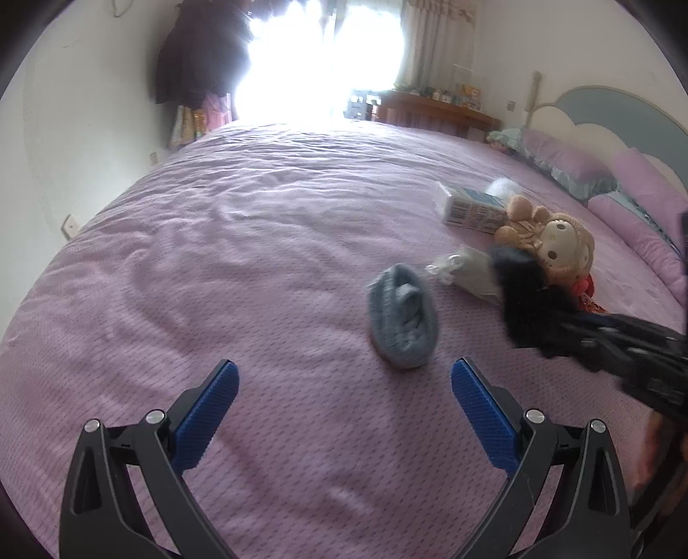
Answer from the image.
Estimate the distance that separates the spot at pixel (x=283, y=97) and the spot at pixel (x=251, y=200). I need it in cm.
About 244.3 centimetres.
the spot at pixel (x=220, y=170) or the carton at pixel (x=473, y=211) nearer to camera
The closer one is the carton at pixel (x=473, y=211).
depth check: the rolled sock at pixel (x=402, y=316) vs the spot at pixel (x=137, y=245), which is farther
The more distant is the spot at pixel (x=137, y=245).
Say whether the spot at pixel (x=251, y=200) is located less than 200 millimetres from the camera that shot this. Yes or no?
no
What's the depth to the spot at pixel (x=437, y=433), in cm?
About 12.1 centimetres from the camera.
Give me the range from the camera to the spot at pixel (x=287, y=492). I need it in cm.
Roughly 9.3 centimetres from the viewpoint.
